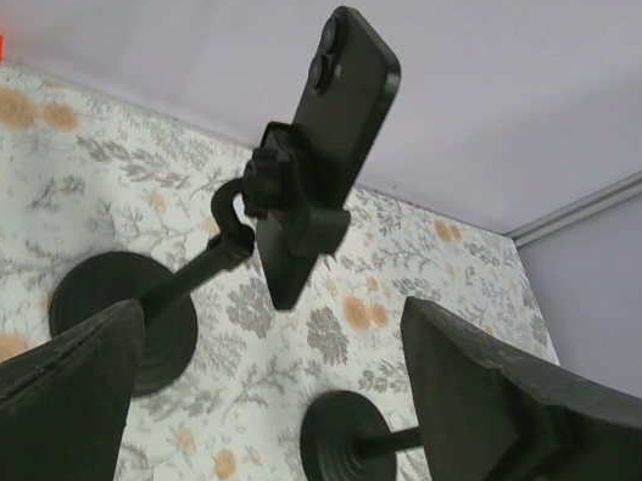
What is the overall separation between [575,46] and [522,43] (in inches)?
2.56

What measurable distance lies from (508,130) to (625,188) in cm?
33.6

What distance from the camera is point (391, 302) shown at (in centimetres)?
64.0

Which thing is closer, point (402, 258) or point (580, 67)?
point (580, 67)

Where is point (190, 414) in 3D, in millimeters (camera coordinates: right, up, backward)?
(-100, -132, -390)

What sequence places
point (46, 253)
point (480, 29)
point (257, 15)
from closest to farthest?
point (46, 253), point (257, 15), point (480, 29)

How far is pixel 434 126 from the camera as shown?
0.639 metres

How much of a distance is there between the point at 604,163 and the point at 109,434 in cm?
86.4

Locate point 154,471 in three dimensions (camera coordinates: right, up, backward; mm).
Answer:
(-116, -160, -351)

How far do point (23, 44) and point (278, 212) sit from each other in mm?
314

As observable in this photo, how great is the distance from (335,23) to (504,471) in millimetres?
194

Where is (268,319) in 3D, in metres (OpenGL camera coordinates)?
(-0.050, -0.074, -0.487)

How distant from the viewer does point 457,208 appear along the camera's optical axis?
86.4 cm

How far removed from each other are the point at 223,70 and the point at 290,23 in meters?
0.079

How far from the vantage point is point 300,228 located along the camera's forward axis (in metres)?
0.233

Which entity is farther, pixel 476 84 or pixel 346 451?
pixel 476 84

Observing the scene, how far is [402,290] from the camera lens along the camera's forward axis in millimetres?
670

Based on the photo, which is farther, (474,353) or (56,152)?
(56,152)

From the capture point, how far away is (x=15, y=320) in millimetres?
328

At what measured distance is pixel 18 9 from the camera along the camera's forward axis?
38.5 centimetres

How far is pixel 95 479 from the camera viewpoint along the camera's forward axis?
0.105 m

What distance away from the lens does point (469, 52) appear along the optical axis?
535mm

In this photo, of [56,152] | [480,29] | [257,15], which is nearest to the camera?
[56,152]
